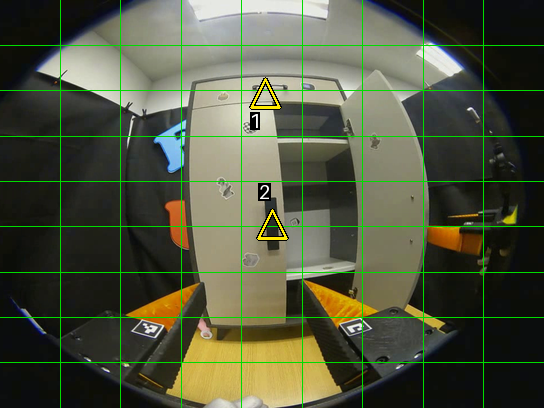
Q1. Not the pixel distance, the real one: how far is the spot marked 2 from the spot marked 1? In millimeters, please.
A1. 477

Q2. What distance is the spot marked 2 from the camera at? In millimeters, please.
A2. 482

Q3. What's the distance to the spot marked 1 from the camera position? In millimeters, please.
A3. 499

